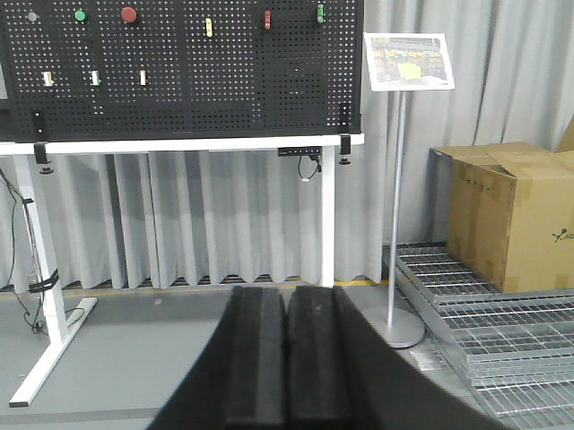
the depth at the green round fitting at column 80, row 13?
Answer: Somewhere near 117 cm.
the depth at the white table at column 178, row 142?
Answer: Somewhere near 129 cm.
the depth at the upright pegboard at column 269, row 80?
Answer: Somewhere near 128 cm.
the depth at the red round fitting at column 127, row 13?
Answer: Somewhere near 117 cm.
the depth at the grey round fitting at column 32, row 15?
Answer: Somewhere near 118 cm.
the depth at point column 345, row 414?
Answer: Somewhere near 7 cm.
